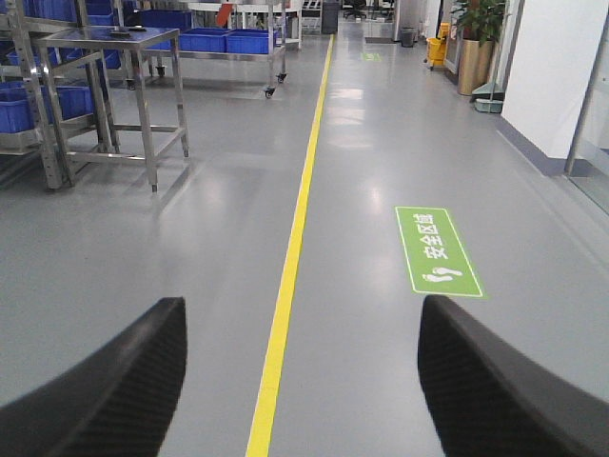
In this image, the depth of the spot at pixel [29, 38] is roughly 2.25 m.
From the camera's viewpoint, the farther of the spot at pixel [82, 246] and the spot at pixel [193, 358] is the spot at pixel [82, 246].
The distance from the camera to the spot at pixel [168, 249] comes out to 2.10 m.
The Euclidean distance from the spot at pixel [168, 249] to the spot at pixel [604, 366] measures 1.68 m.
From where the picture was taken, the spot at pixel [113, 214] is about 2.39 m away.
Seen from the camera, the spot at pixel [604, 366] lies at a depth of 1.43 m.
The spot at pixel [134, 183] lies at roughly 2.75 m from the camera.
